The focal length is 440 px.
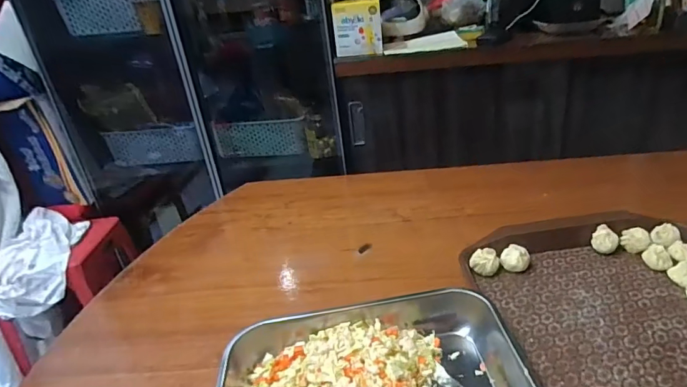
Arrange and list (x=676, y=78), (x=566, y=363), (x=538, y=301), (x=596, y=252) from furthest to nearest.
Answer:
(x=676, y=78) > (x=596, y=252) > (x=538, y=301) > (x=566, y=363)

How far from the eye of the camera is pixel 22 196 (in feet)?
5.070

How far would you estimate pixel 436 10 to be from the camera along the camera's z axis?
1536 mm

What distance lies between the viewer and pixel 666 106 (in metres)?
1.429

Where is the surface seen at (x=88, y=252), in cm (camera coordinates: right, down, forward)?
(-77.4, 18.2, 145.7)

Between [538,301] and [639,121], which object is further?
[639,121]

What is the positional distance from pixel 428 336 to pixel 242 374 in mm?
179

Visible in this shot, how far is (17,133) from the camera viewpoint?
1.544m

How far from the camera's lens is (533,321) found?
0.436m

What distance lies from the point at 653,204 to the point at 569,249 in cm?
47.3

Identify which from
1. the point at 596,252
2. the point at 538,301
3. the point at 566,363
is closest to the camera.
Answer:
the point at 566,363

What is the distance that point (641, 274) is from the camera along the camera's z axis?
47.1 centimetres

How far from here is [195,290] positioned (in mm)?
561

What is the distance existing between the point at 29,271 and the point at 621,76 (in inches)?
76.85

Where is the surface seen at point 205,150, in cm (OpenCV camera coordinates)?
(-45.8, -14.7, 155.6)

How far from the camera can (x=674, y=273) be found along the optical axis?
0.458 meters

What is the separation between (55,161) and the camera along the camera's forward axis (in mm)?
1610

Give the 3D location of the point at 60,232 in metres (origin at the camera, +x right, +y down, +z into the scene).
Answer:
(-0.868, 0.120, 1.479)

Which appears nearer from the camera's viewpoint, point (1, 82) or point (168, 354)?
point (168, 354)

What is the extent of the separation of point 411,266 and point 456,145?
1005 mm

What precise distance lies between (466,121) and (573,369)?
3.785ft

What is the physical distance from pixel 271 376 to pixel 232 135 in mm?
1329

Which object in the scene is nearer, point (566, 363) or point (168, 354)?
point (566, 363)
